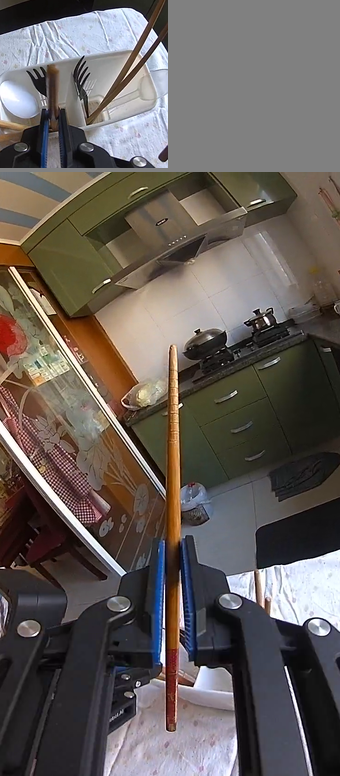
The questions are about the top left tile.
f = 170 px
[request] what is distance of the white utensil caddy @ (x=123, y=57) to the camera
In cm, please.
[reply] 17.0
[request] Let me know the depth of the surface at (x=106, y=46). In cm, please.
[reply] 35.8
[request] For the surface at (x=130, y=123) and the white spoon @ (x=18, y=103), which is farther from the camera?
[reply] surface at (x=130, y=123)
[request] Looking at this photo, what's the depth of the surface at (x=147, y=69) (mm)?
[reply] 164
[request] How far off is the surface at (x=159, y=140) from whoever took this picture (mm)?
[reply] 303
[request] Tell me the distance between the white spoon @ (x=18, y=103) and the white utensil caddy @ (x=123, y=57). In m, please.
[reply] 0.112
